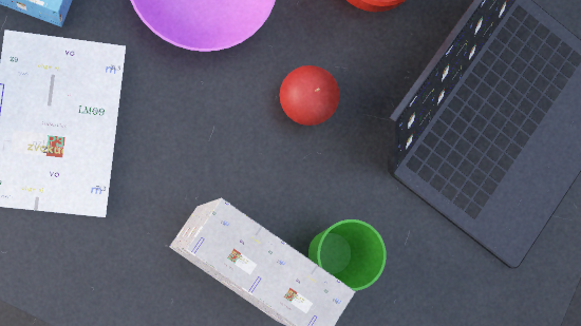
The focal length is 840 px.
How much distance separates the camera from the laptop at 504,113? 1.072 m.
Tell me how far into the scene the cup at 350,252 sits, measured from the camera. 1.023 m.
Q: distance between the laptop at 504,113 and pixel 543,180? 0.099 m.
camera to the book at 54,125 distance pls 0.953 m.
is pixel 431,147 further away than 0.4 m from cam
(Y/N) Y.
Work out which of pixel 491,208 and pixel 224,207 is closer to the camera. Pixel 224,207.
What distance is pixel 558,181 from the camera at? 1.081 m.
